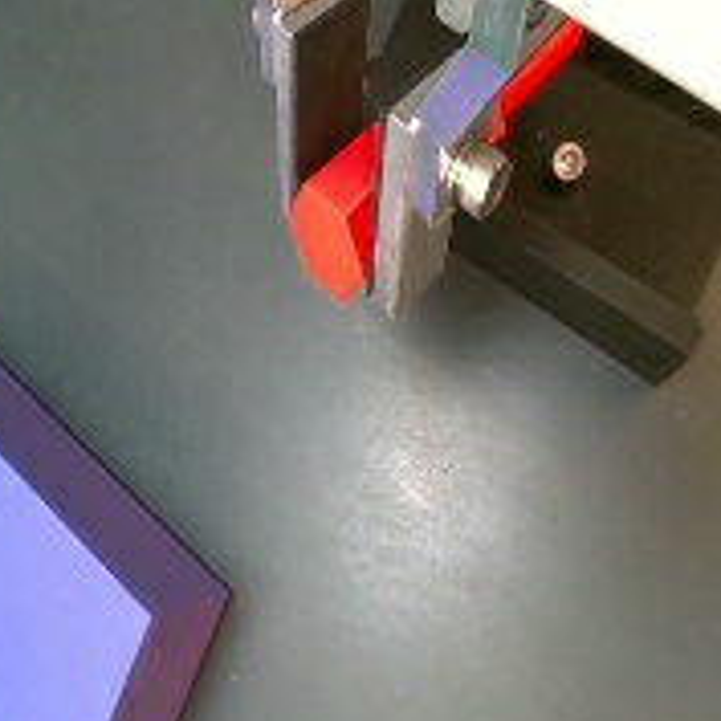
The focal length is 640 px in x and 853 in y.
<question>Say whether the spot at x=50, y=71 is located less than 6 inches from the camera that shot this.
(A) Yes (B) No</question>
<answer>(B) No</answer>
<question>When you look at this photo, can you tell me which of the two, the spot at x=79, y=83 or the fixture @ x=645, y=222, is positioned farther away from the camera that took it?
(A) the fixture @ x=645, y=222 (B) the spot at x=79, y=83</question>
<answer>(B) the spot at x=79, y=83</answer>
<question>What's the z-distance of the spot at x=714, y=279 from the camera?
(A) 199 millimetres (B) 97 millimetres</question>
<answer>(A) 199 millimetres</answer>
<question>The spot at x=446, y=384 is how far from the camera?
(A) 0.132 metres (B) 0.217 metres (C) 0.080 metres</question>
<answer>(B) 0.217 metres</answer>
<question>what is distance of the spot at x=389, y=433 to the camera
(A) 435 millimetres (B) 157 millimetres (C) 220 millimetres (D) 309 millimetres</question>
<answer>(C) 220 millimetres</answer>
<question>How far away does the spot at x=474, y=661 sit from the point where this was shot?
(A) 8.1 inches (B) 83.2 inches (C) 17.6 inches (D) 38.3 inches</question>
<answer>(A) 8.1 inches</answer>
